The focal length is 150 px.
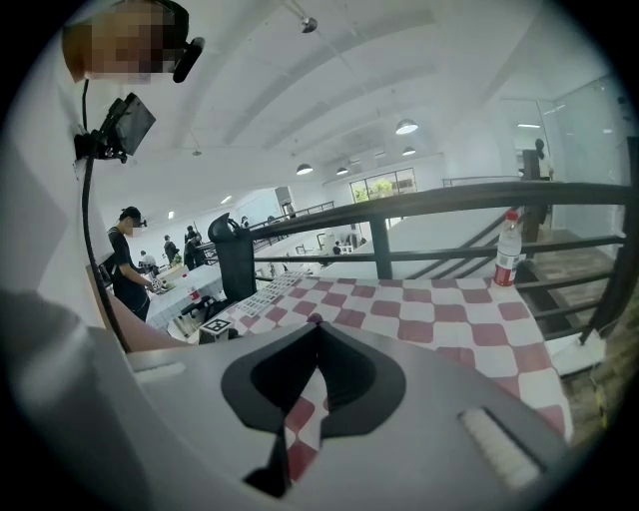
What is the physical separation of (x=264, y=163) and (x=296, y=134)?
1454mm

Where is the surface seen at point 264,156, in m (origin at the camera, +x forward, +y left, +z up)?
(4.463, 1.864, 3.245)

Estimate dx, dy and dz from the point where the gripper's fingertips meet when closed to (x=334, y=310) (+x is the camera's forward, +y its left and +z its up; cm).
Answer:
(36.9, -5.9, -14.1)

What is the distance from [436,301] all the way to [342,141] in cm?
594.3

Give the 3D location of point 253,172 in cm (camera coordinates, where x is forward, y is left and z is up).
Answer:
(446.4, 219.6, 265.6)

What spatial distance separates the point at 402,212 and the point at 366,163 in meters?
6.309

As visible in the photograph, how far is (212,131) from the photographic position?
2.651 meters

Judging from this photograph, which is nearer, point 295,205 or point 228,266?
point 228,266

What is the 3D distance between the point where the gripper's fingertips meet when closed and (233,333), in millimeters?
317

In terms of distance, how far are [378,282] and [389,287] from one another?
0.182 feet

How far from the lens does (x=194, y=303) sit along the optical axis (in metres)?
0.929

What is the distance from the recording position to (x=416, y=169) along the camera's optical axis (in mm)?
4868

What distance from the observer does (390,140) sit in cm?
458.8

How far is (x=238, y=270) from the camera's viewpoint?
95.5cm

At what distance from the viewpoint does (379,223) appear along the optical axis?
0.567m

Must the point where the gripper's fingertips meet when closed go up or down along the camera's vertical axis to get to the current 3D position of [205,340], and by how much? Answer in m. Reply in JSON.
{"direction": "down", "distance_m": 0.166}

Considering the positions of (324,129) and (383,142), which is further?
(383,142)

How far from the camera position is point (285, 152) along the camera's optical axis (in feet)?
15.961

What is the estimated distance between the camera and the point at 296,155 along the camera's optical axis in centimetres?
495.9

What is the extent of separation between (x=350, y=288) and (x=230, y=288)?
3.096 ft

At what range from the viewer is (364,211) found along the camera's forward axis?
559 mm

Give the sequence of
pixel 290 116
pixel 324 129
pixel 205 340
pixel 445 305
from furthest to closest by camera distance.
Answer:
pixel 324 129, pixel 290 116, pixel 445 305, pixel 205 340

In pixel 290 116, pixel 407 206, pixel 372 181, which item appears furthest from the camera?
pixel 372 181

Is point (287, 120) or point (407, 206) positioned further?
point (287, 120)

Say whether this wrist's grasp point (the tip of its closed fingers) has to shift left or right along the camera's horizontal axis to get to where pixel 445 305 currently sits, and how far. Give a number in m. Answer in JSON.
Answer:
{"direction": "right", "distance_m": 0.356}

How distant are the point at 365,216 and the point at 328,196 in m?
6.062

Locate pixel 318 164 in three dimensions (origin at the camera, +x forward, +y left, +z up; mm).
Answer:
(5918, 49, 3740)
